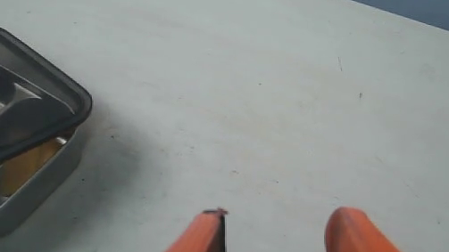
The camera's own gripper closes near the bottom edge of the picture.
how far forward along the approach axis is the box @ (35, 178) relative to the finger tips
26.4 centimeters
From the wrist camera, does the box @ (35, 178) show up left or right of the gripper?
left
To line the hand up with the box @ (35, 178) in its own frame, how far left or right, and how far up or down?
22.4 centimeters to the left and 11.7 centimeters down
